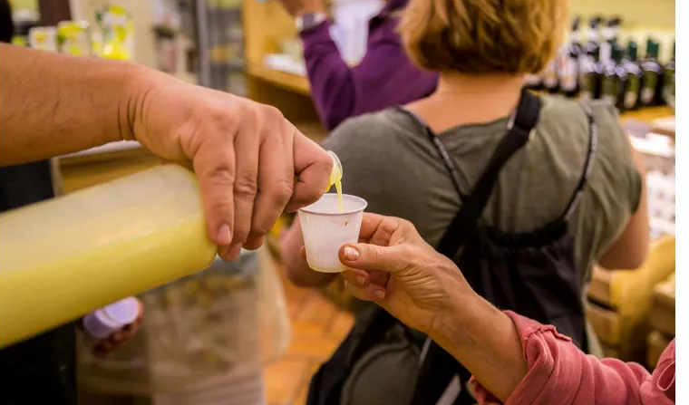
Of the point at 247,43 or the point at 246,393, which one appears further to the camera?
the point at 247,43

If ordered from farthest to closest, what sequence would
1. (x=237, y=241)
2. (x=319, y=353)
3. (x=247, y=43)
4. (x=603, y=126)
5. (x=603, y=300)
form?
(x=247, y=43)
(x=319, y=353)
(x=603, y=300)
(x=603, y=126)
(x=237, y=241)

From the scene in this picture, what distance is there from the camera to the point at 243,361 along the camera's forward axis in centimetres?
172

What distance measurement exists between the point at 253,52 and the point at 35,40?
4.95ft

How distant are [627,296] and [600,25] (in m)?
1.02

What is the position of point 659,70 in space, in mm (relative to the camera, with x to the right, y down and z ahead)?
(1001, -420, 1988)

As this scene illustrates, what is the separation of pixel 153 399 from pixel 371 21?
3.91 feet

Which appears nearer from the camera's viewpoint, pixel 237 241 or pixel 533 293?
pixel 237 241

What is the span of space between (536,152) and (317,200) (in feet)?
1.64

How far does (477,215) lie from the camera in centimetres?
88

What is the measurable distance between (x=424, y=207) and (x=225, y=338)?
104cm

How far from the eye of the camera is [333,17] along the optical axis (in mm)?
2469

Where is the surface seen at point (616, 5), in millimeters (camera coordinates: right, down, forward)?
(964, -699, 2223)

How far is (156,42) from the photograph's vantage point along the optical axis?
258 cm

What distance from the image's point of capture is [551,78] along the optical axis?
199 centimetres

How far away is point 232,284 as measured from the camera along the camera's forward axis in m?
1.67

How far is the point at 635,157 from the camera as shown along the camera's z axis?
3.53 ft

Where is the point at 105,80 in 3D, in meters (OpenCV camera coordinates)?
(-0.20, -0.10, 0.52)

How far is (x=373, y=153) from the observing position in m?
0.91

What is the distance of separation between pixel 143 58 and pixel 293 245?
1908 millimetres

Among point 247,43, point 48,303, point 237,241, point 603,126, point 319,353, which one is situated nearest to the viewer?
point 48,303

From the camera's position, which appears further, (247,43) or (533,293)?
(247,43)

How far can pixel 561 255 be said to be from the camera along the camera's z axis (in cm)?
92
